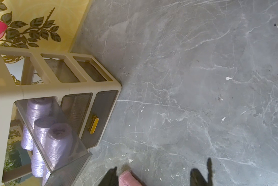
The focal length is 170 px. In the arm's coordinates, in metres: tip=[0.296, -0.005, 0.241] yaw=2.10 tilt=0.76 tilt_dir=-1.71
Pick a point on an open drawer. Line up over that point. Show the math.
Open drawer: at (61, 180)
Spot straight below the gripper: (234, 112)
Gap right in the image ≈ -0.195 m
Gap up in the image ≈ -0.088 m
Image right, in the arm's axes = (cos(yaw), sin(yaw)) = (cos(2.10), sin(2.10)) = (-0.505, 0.863)
Image up, in the arm's axes = (-sin(yaw), cos(yaw)) = (-0.863, -0.505)
Move = gap right × image right + gap up × image up = -0.195 × (-0.505, 0.863) + (-0.088) × (-0.863, -0.505) = (0.174, -0.124) m
New position = tip + move = (0.296, -0.005) + (0.174, -0.124) = (0.470, -0.129) m
Length of the move = √(0.174² + (-0.124)²) = 0.214 m
Lined up before moving (within 0.02 m)? 0.214 ≥ 0.02, so no
